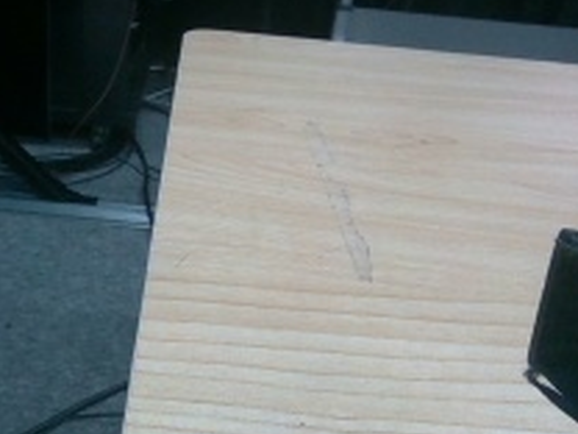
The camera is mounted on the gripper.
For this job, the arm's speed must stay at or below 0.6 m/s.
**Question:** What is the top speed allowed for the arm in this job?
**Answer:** The arm may move at up to 0.6 m/s.

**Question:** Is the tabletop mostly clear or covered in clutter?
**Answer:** Mostly clear

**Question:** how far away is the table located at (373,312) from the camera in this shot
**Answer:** about 22.0 cm

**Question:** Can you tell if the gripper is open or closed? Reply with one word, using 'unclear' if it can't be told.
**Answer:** Unclear

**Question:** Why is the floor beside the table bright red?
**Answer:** The floor isn't red; it's grey.

